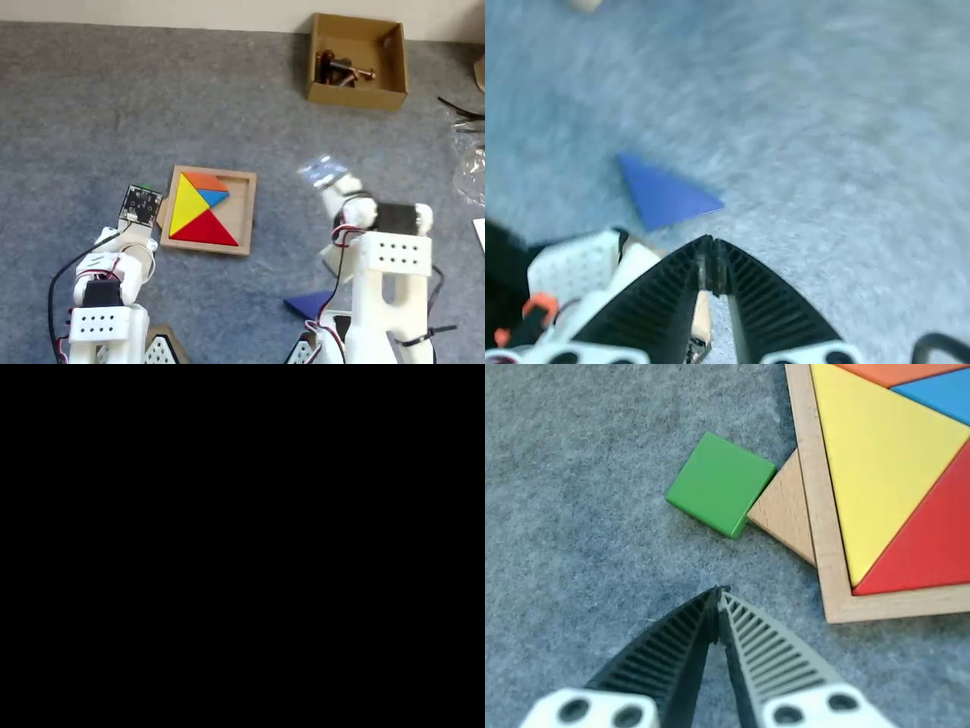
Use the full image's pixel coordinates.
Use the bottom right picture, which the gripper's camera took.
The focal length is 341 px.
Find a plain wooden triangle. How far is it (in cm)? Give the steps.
Pixel: (786, 508)
Edges: (748, 516), (806, 507)
Size in the image = sqrt((806 - 748)^2 + (516 - 507)^2) = 59 px
Actual size: about 2.4 cm
Depth = focal length * actual size / size in the image = 341 * 2.4 / 59 = 13.9 cm
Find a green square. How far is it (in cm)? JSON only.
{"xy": [722, 484], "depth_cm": 14.5}
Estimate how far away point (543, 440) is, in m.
0.190
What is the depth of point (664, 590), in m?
0.155
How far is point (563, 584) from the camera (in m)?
0.170
